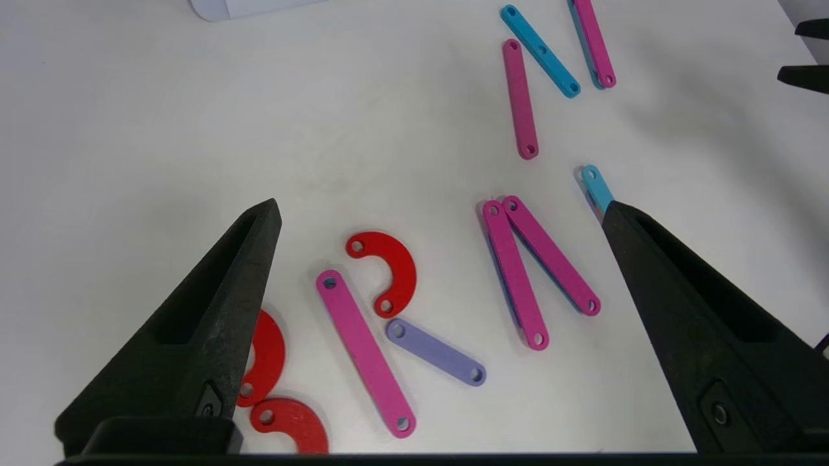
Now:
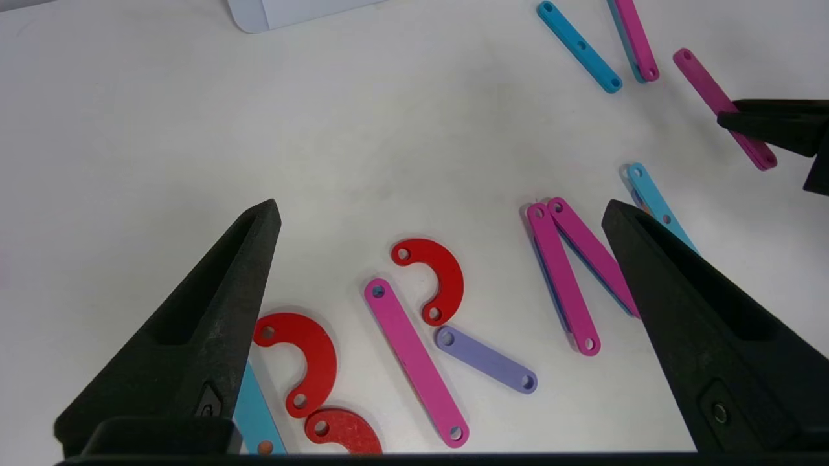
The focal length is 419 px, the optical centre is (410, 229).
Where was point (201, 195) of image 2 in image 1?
[152, 182]
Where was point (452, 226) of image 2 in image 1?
[407, 221]
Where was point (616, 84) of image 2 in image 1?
[575, 89]
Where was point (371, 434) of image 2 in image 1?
[317, 424]
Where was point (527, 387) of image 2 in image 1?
[476, 380]
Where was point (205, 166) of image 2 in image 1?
[158, 152]
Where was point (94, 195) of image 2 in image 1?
[38, 178]
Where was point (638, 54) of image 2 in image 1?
[597, 61]
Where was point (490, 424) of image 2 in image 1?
[437, 415]
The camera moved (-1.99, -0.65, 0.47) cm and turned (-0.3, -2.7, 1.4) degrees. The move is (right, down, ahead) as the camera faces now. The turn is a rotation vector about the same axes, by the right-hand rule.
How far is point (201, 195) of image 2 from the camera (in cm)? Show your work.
Same point in image 1: (152, 182)
Lens distortion: small
With the camera's turn undone = (152, 182) rotated by (0.3, 2.7, -1.4) degrees = (177, 187)
Disparity in x = 177 - 201 = -24 px
Pixels from centre = 177 - 410 = -233 px
Depth = (focal length * move right - pixels from centre * move ahead) / disparity = (419 * (-1.99) - (-233) * 0.47) / (-24) = (-833.81 - (-109.51)) / (-24) = -724.3 / (-24) = 30.2 cm
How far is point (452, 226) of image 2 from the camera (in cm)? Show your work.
Same point in image 1: (407, 221)
Lens distortion: small
With the camera's turn undone = (407, 221) rotated by (0.3, 2.7, -1.4) degrees = (427, 219)
Disparity in x = 427 - 452 = -25 px
Pixels from centre = 427 - 410 = 17 px
Depth = (focal length * move right - pixels from centre * move ahead) / disparity = (419 * (-1.99) - 17 * 0.47) / (-25) = (-833.81 - 7.99) / (-25) = -841.8 / (-25) = 33.7 cm
